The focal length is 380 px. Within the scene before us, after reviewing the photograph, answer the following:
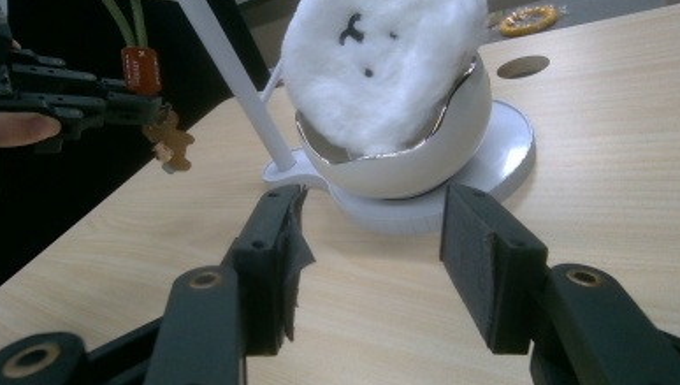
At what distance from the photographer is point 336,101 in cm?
25.7

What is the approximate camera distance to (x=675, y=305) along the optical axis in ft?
0.553

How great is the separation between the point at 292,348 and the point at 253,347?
0.166m

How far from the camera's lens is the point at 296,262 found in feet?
0.281

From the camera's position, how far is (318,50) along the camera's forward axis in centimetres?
25.5

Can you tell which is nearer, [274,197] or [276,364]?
[274,197]

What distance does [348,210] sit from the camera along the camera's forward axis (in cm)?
29.7

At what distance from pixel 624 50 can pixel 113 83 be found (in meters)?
0.434

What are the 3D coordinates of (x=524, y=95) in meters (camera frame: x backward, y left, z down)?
(-0.347, -0.168, -0.088)

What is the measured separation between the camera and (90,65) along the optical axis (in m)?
1.108

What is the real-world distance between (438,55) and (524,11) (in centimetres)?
229.5

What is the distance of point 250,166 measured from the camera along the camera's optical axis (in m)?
0.460

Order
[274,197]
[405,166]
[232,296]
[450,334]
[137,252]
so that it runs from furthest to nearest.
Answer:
1. [137,252]
2. [405,166]
3. [450,334]
4. [274,197]
5. [232,296]

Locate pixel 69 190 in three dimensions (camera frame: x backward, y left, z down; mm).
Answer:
(-993, 711, -5)

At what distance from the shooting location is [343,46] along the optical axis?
249mm

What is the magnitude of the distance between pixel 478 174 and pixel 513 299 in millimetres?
205

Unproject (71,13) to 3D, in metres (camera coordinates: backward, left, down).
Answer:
(-1.056, 0.755, -0.504)

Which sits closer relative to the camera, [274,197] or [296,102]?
[274,197]

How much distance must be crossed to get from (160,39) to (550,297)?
142.7 cm

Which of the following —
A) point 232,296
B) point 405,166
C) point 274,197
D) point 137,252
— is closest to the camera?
point 232,296

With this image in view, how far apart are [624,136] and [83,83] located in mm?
386

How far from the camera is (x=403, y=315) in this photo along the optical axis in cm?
21.9

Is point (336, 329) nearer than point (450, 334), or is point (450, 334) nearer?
point (450, 334)
